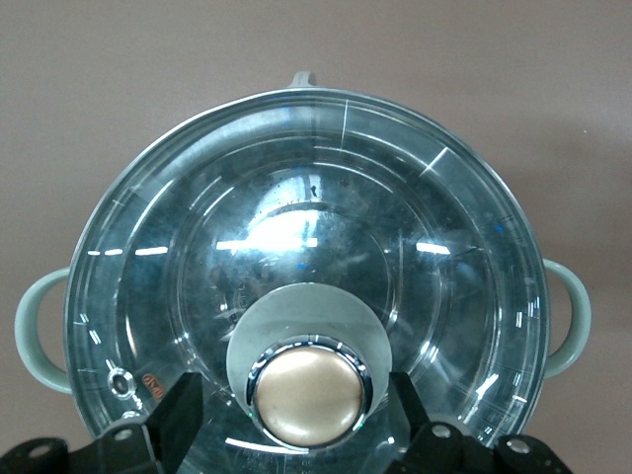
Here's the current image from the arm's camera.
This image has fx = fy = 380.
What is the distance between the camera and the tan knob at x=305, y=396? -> About 5.3 inches
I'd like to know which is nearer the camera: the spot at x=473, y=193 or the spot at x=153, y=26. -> The spot at x=473, y=193
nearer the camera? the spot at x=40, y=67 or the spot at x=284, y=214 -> The spot at x=284, y=214
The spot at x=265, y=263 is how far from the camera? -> About 8.1 inches
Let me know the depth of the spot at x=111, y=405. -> About 7.3 inches
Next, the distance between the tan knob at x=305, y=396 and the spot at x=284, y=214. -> About 3.8 inches
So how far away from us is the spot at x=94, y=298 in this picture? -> About 7.4 inches
